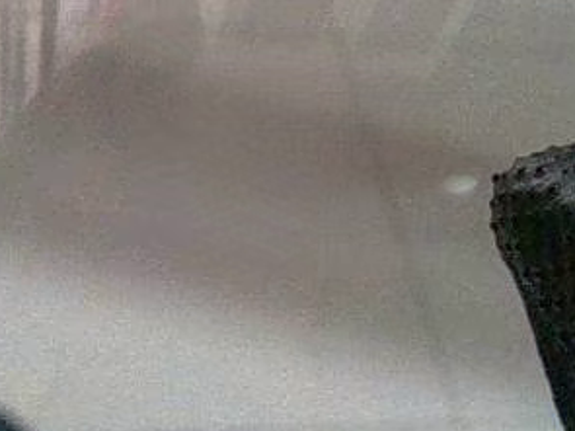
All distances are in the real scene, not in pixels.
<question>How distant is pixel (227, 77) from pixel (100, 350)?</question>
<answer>Approx. 0.377 m</answer>
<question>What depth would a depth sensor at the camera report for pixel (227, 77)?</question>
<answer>Approx. 0.933 m</answer>
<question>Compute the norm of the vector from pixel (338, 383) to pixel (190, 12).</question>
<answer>Approx. 0.496 m</answer>
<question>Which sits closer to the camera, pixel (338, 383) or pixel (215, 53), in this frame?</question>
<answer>Pixel (338, 383)</answer>
